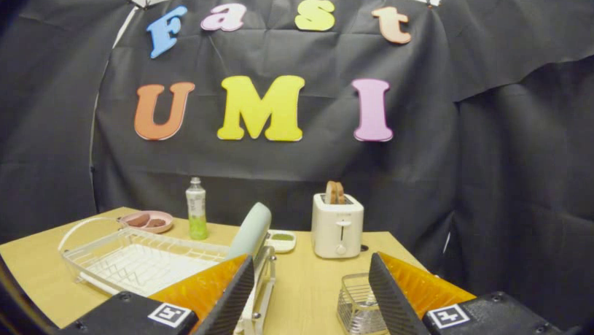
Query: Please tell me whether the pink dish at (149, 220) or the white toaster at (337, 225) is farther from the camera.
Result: The pink dish is the farther one.
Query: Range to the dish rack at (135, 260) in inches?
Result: About 16.1 in from the camera.
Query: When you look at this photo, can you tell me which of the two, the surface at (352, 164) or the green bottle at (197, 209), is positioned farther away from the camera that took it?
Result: The surface at (352, 164) is more distant.
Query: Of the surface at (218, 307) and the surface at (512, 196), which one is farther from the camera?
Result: It would be the surface at (512, 196).
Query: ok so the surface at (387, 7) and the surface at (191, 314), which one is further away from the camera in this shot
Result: The surface at (387, 7) sits farther back.
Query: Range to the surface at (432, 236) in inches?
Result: About 32.8 in from the camera.
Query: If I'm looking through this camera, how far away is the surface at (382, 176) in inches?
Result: That's 33.0 in.
